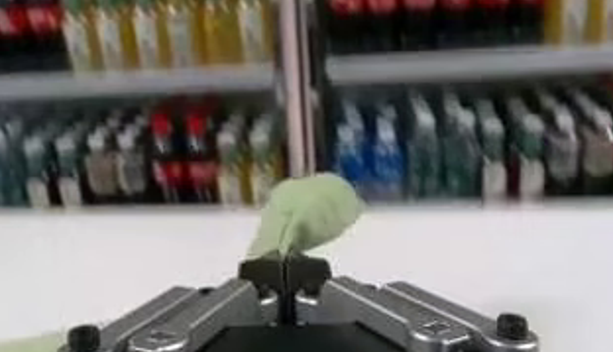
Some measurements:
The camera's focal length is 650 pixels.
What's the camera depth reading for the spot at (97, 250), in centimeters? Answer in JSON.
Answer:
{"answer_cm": 47}
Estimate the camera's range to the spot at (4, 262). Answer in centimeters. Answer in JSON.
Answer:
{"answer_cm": 46}
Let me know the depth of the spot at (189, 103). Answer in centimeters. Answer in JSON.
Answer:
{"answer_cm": 153}
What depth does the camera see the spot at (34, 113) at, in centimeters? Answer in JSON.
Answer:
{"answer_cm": 161}
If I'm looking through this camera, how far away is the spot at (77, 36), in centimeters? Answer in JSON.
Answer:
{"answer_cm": 134}
